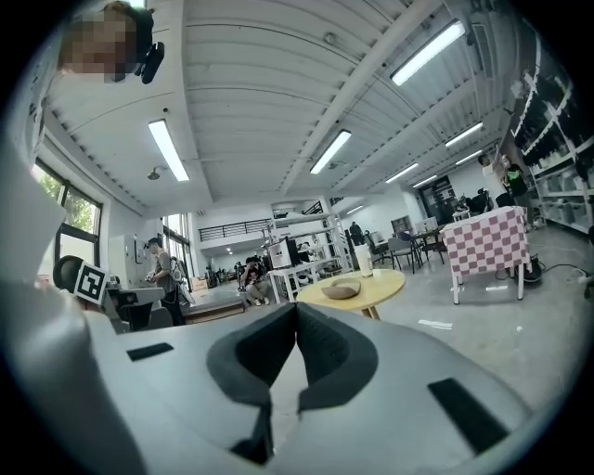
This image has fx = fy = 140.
Give the depth of the case at 341,289 relative to the camera.
54 cm or so.
So how far away from us is the point at 388,196 in this picture?
Its depth is about 437 cm.
which one closer to camera, the point at 221,237 or the point at 206,184?
Closer: the point at 206,184
what is distance of the point at 419,266 to the camera
234 cm from the camera.
Looking at this photo, what's the depth of the point at 228,138?
The camera is 180 cm from the point at 228,138.
